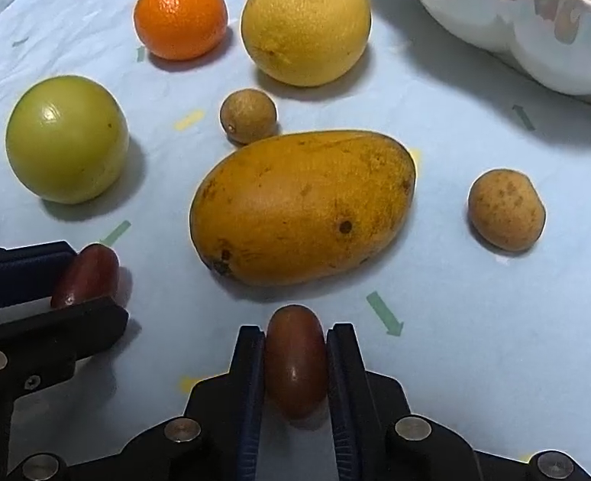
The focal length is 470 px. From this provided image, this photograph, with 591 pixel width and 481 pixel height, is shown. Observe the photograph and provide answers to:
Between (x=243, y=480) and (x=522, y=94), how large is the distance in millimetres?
196

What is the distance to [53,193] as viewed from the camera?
0.153 metres

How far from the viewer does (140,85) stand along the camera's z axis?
0.695ft

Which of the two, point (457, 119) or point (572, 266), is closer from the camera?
point (572, 266)

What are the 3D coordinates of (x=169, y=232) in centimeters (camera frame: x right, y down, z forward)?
(-4.4, -0.3, 16.3)

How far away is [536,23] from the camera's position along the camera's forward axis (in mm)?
136

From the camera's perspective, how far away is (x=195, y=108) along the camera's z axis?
199mm

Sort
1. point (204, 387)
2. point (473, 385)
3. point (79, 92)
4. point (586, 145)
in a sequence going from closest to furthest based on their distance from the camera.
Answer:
point (204, 387)
point (473, 385)
point (79, 92)
point (586, 145)

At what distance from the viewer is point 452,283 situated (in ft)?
0.474

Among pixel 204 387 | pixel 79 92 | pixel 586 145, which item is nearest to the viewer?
pixel 204 387

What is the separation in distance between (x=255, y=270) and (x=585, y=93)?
15.0cm

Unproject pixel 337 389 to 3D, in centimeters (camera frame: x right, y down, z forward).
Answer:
(0.9, 3.1, 9.6)

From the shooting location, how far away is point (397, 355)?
5.25 inches

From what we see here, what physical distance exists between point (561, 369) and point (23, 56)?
313 millimetres

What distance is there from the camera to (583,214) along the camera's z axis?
6.05 inches

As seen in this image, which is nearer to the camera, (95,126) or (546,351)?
(546,351)

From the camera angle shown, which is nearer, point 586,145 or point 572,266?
point 572,266

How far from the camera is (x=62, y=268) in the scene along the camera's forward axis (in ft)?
0.448

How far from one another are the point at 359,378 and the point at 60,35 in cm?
26.6

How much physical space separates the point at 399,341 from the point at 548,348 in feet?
0.158

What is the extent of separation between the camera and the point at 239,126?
6.83 inches

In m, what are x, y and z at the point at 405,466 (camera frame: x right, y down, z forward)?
(0.019, 0.040, 0.075)

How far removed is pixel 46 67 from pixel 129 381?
19.1cm
